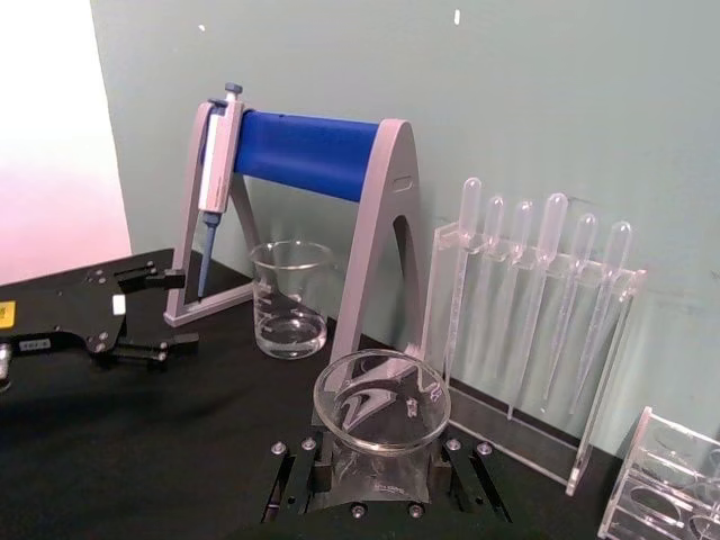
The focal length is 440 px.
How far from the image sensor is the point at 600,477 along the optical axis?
0.364 meters

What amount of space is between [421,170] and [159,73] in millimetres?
544

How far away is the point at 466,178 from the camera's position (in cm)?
41.9

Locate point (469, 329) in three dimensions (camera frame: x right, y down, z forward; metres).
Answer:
(0.115, 0.061, 0.455)

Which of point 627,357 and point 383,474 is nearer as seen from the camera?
point 383,474

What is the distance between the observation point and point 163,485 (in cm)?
34.1

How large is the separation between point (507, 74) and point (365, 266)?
20.0cm

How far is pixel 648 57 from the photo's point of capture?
0.994ft

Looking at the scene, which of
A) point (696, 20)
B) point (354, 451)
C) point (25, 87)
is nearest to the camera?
point (354, 451)

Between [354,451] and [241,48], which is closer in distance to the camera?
[354,451]

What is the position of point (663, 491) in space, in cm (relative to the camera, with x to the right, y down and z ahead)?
(23.5, 17.0, 33.8)

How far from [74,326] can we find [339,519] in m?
0.297

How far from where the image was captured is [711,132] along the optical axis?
291 mm

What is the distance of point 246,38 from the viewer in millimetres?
573

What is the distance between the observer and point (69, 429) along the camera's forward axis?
0.390 meters

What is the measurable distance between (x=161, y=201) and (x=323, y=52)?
0.515m

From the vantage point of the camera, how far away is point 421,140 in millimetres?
441

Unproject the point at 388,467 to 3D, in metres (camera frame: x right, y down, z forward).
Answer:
(0.010, 0.061, 0.137)

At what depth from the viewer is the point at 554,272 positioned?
32.4 cm

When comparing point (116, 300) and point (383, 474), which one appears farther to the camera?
point (116, 300)

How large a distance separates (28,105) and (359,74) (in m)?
0.700

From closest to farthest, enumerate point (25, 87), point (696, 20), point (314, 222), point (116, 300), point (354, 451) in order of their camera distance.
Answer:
point (354, 451)
point (696, 20)
point (116, 300)
point (314, 222)
point (25, 87)

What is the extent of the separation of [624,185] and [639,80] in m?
0.073
